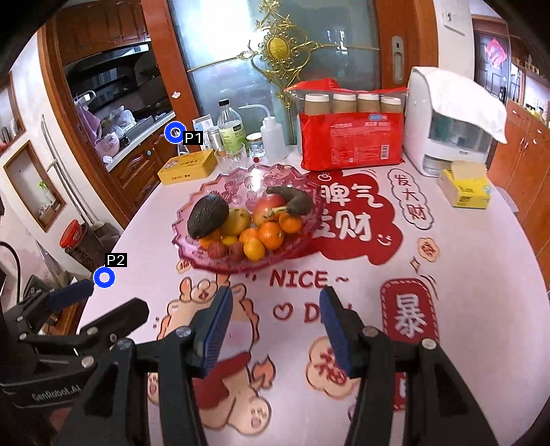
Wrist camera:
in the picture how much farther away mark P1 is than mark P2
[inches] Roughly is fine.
47
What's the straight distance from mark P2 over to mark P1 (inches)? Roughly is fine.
65
